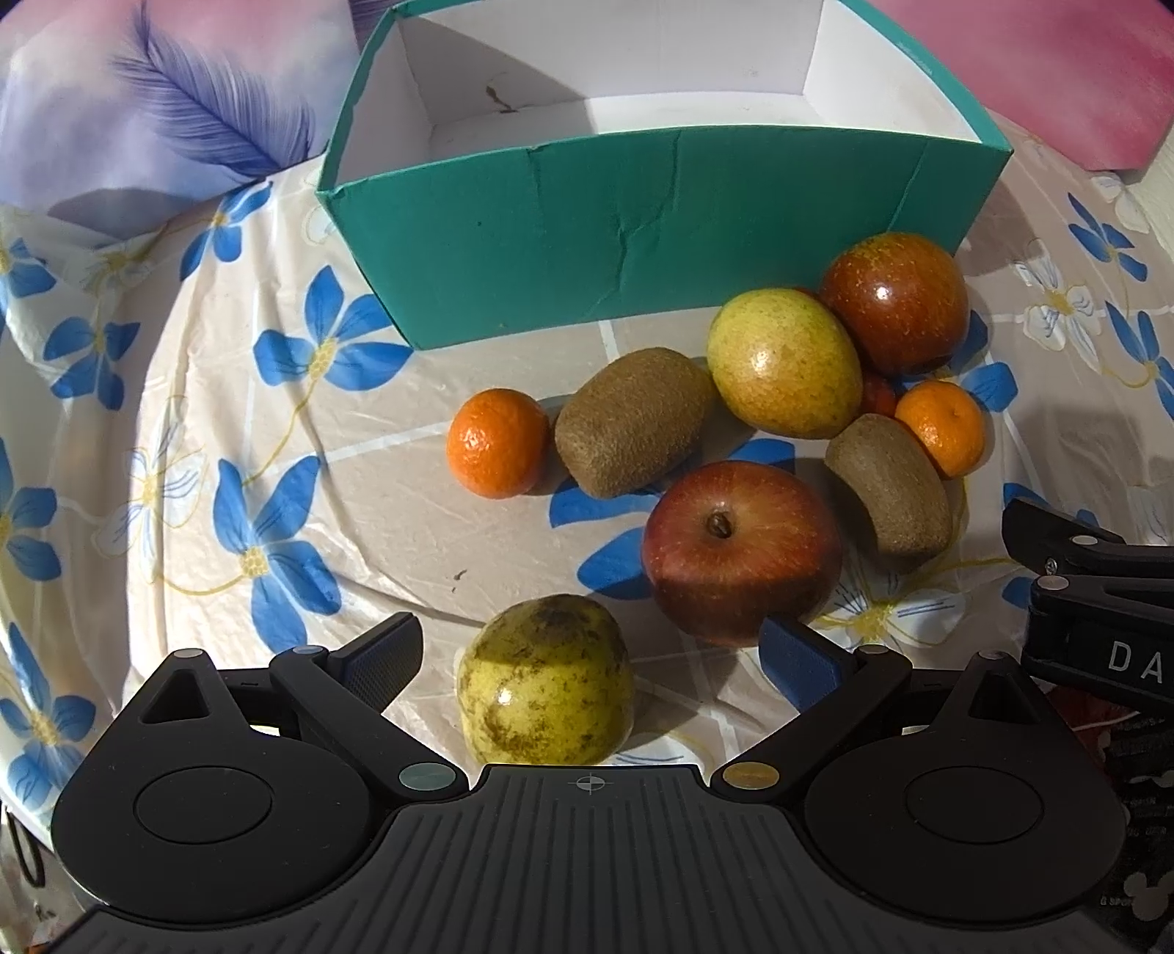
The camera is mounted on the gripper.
(1) Wider than 10 cm? I mean the kiwi at (x=633, y=422).
Solution: no
(2) I need to know which is nearer the camera, the dark red apple at (x=739, y=544) or the kiwi at (x=633, y=422).
Solution: Between the dark red apple at (x=739, y=544) and the kiwi at (x=633, y=422), the one closer to the camera is the dark red apple.
(3) How far is the speckled yellow-green pear at (x=544, y=680) from where the picture was taken?
Solution: The speckled yellow-green pear at (x=544, y=680) sits 15.2 cm from the camera.
